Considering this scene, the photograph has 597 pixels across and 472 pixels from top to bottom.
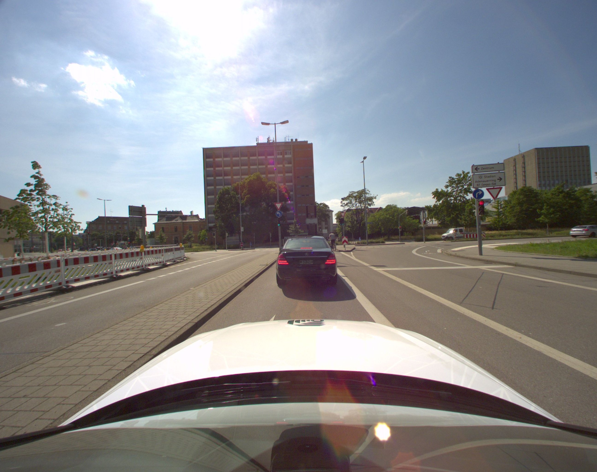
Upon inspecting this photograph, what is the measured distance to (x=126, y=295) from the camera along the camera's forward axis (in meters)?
6.36

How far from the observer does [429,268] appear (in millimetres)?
9754

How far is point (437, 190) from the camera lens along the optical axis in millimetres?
52329

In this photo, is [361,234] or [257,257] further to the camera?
[361,234]

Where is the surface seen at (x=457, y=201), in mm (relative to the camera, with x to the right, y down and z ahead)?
(36990, -7822, 53445)

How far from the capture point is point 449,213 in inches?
1988

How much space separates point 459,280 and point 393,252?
35.9 feet

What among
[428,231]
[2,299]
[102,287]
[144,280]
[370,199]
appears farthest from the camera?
[370,199]

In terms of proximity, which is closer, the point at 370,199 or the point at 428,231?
the point at 428,231

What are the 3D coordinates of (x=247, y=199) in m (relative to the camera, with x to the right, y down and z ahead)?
(-14.31, -9.05, 57.30)

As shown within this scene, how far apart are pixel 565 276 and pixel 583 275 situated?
2.68 feet

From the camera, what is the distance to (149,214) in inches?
1073

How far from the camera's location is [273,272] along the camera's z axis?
30.5 ft

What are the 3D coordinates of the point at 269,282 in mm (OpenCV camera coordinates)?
(-1096, 1551, 7286)

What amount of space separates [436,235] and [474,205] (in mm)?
9860

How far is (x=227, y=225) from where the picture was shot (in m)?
60.7

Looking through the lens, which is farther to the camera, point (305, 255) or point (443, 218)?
point (443, 218)

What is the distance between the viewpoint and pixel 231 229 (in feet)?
195

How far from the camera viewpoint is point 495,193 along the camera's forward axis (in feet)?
41.6

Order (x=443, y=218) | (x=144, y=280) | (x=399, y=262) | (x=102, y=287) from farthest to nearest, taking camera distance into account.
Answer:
(x=443, y=218) > (x=399, y=262) > (x=144, y=280) > (x=102, y=287)

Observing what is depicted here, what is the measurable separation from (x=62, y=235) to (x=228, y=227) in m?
38.6

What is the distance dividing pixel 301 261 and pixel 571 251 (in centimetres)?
1432

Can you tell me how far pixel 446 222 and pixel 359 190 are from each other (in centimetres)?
2925
